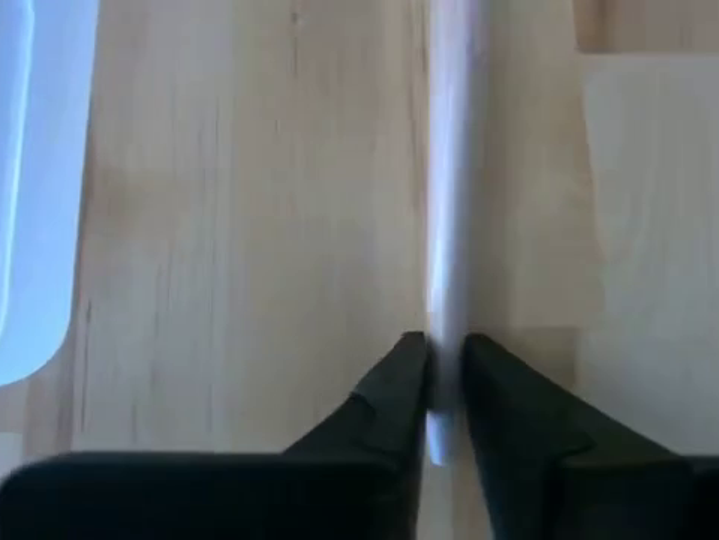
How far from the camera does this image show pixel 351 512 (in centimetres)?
3.6

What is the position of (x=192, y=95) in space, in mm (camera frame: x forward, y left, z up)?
(124, 41, 43)

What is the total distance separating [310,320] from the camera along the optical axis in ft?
0.370

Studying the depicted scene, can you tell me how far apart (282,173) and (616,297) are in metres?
0.085

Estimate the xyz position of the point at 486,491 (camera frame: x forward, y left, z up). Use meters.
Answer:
(0.086, -0.023, -0.041)

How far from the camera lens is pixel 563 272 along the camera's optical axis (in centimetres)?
11.0

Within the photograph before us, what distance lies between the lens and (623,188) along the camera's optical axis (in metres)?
0.112

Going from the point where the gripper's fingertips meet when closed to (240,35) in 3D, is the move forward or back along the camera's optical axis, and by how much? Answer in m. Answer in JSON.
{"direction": "forward", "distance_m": 0.018}

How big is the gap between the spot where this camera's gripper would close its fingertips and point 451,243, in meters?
0.027

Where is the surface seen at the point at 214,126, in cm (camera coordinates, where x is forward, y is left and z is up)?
(12.2, 3.5, 3.5)

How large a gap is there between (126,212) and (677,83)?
0.140m

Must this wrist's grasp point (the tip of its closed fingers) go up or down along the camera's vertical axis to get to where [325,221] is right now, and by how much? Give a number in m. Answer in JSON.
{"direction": "up", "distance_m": 0.032}

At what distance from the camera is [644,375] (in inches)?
4.13

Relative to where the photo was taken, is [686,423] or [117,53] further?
[117,53]

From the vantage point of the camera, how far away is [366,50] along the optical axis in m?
0.123

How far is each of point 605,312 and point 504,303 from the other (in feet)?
0.079

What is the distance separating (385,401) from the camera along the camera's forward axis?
0.072 m

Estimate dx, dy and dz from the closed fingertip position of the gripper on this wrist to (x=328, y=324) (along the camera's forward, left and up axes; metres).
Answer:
(0.005, 0.028, 0.008)

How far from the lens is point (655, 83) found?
4.57 inches

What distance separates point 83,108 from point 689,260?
5.94 inches

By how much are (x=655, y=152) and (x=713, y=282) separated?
0.035 metres

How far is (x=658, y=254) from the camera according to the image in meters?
0.109

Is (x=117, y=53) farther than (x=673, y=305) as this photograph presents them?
Yes

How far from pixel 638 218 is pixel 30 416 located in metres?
0.147
